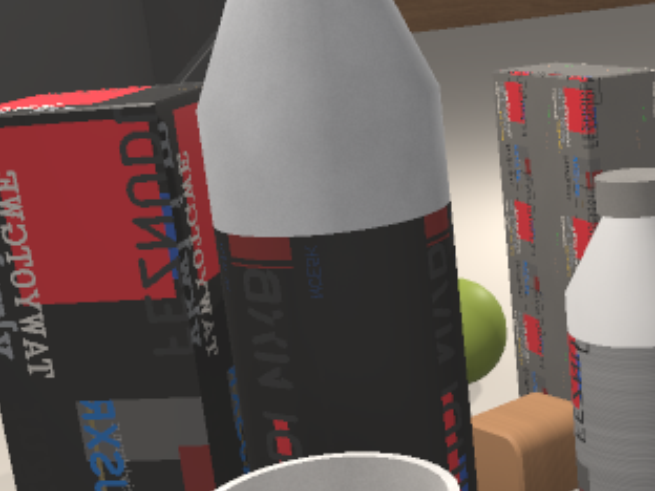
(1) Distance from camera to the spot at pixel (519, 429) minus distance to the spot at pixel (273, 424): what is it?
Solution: 111 millimetres
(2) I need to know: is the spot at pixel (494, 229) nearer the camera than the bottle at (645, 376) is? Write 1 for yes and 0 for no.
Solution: 0
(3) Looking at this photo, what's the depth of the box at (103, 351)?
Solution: 413 millimetres
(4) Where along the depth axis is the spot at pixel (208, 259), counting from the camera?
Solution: 423 millimetres
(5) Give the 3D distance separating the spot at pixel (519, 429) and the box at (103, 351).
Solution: 178 millimetres
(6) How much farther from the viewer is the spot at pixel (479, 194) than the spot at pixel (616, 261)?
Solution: 793 millimetres
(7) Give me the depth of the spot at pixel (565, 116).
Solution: 544 millimetres
